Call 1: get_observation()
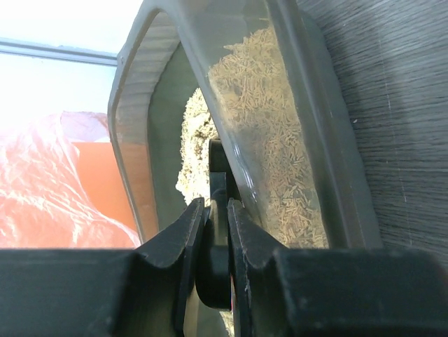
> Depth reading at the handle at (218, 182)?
194 mm
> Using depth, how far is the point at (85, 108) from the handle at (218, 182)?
703 mm
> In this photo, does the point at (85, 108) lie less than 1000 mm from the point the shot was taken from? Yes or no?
Yes
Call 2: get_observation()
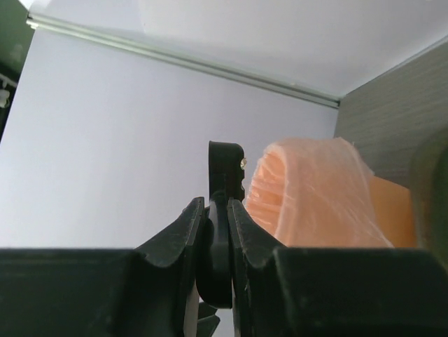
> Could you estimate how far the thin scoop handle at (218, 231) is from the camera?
113 mm
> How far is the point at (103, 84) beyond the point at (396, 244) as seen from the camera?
457 mm
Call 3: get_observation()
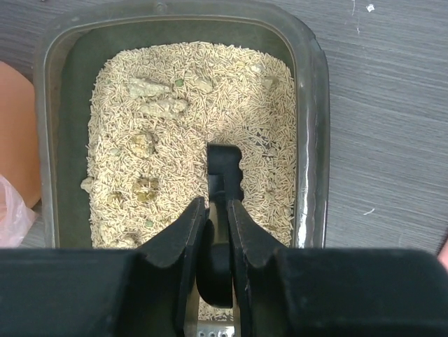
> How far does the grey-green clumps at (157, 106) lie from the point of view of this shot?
283 mm
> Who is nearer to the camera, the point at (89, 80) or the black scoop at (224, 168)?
The black scoop at (224, 168)
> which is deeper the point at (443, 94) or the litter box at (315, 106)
The point at (443, 94)
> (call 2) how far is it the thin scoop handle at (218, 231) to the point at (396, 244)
330 mm
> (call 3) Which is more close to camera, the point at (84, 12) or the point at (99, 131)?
The point at (84, 12)
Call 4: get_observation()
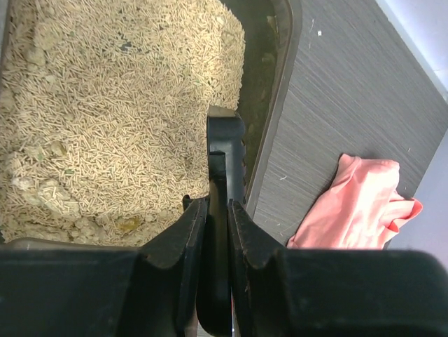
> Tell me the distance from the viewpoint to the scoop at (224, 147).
183 mm
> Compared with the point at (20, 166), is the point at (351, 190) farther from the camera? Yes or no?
Yes
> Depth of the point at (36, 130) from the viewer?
246 mm
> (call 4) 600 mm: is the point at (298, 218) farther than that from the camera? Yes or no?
No
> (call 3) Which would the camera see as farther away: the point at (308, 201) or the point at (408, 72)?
The point at (408, 72)
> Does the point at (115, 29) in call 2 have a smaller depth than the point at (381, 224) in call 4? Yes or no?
No
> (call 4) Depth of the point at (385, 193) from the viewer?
462 mm
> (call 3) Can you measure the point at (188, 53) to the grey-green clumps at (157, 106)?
66 mm
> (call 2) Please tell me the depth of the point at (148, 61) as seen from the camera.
818 mm
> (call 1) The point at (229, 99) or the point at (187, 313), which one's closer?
The point at (187, 313)
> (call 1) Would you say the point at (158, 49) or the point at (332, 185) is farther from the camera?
The point at (158, 49)
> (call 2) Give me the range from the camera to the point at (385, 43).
552 mm
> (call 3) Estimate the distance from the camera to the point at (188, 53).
290 mm
